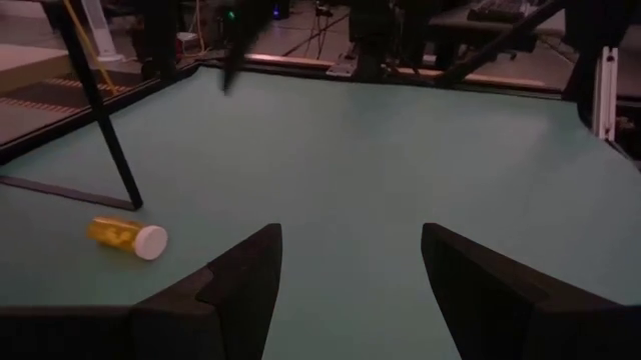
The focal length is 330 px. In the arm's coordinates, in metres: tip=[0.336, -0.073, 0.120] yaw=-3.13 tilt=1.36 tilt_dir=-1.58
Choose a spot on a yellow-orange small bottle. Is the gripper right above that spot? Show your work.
Yellow-orange small bottle: pixel (136, 238)
Where the gripper would land: below the image
Gap right in the image ≈ -0.149 m
Gap up in the image ≈ 0.106 m
Image right, in the arm's axes = (cos(yaw), sin(yaw)) = (cos(-3.13), sin(-3.13)) = (-1.000, -0.012)
Image up, in the arm's axes = (-sin(yaw), cos(yaw)) = (0.012, -1.000)
Move = gap right * image right + gap up * image up = -0.149 * (-1.000, -0.012) + 0.106 * (0.012, -1.000) = (0.150, -0.104) m
Goal = tip + move = (0.336, -0.073) + (0.150, -0.104) = (0.486, -0.177) m
Distance to move = sqrt(0.150^2 + (-0.104)^2) = 0.183 m
Lined up (within 0.02 m)? 0.183 >= 0.02, so no
